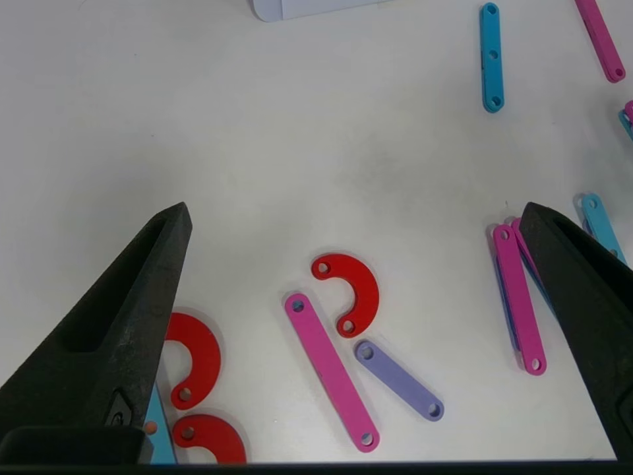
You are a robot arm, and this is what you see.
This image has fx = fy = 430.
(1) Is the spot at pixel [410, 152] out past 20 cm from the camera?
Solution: yes
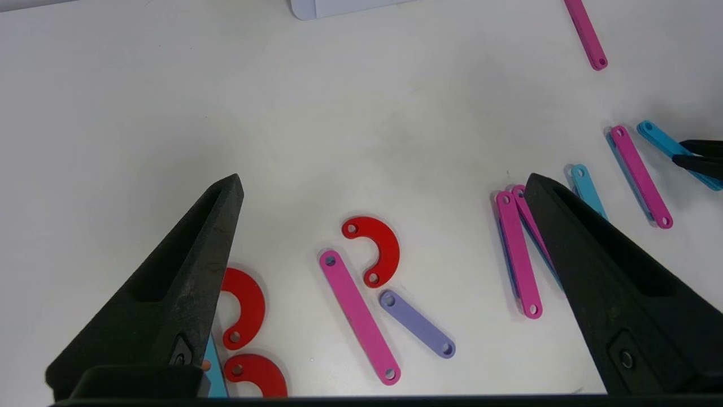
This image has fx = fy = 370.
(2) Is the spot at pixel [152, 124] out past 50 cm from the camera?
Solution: no
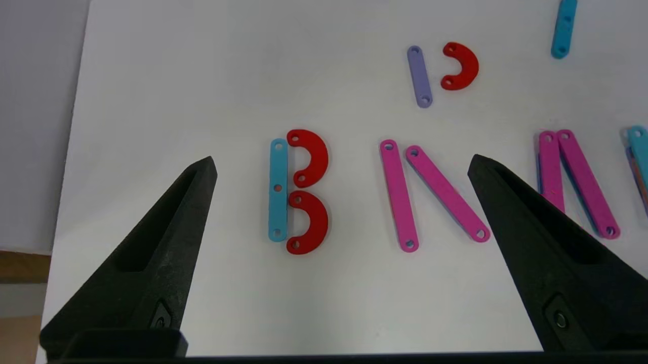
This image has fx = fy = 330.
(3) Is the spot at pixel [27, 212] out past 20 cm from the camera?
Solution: yes
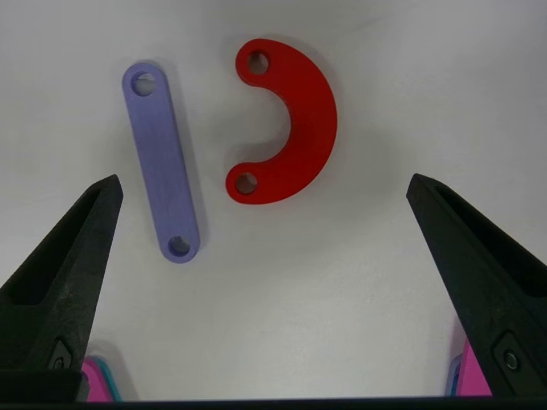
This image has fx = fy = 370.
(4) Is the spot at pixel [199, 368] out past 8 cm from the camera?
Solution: yes
